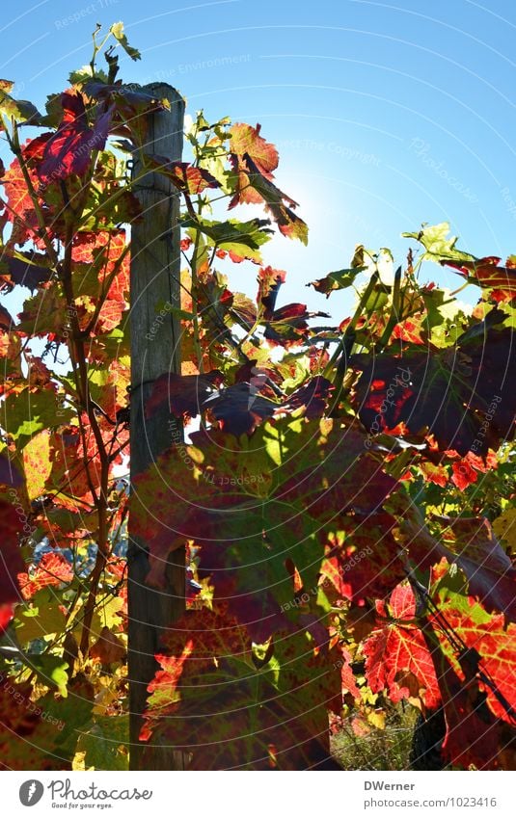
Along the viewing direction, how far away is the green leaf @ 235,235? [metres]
around 1.476 metres

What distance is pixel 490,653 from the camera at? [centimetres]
around 139.3 centimetres

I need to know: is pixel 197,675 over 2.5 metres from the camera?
no

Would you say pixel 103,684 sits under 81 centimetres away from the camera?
no

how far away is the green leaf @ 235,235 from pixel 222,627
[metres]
around 0.523 metres

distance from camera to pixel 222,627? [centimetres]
around 130.8 centimetres

